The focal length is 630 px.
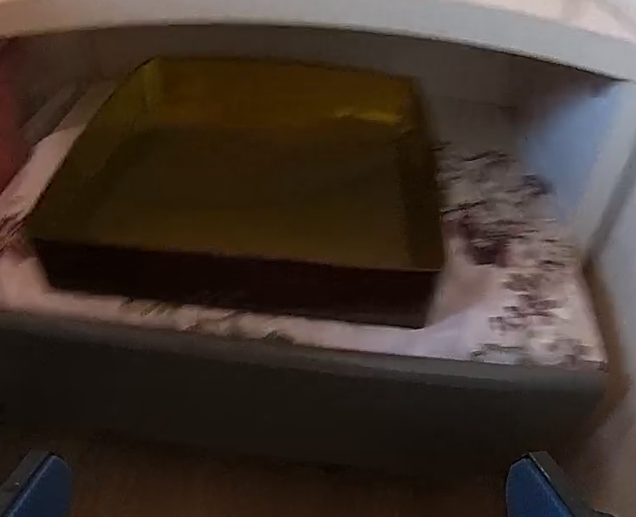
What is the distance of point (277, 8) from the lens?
370 mm

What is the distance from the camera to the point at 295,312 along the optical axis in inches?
13.47

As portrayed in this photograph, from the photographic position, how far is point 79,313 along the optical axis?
0.34 metres

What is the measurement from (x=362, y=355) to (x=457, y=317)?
0.06 meters

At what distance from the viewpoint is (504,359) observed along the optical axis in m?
0.34

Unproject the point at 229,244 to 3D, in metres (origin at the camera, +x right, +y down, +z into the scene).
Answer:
(-0.060, -0.010, 0.413)

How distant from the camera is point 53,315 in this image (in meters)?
0.34

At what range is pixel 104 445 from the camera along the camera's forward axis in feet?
1.75

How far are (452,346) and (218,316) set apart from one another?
134 mm

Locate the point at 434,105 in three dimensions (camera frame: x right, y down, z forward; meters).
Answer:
(0.110, -0.146, 0.561)

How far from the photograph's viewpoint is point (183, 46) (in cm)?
58.2

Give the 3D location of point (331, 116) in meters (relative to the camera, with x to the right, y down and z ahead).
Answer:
(0.012, -0.127, 0.537)

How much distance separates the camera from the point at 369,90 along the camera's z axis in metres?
0.52

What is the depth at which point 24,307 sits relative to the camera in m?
0.34
